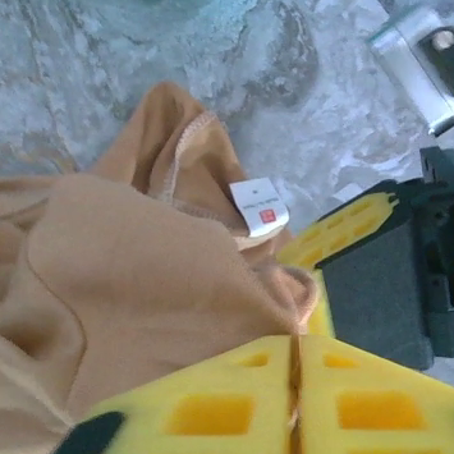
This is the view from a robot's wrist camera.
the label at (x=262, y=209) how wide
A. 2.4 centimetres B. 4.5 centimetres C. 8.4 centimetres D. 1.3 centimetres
A

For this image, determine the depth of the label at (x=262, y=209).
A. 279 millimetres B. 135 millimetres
A

